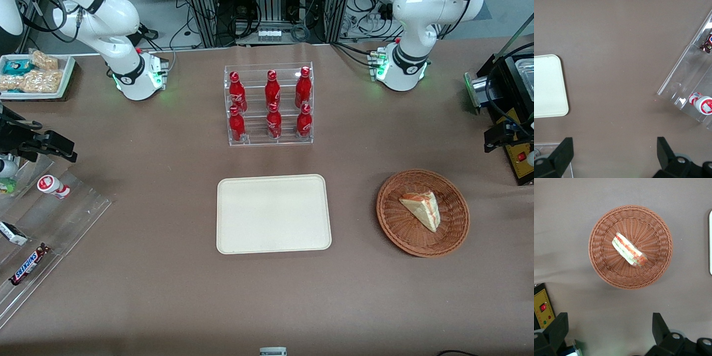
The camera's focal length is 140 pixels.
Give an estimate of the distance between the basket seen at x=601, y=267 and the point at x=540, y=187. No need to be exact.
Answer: 36cm
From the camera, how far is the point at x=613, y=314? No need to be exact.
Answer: 62cm
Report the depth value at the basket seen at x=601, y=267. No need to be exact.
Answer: 54cm
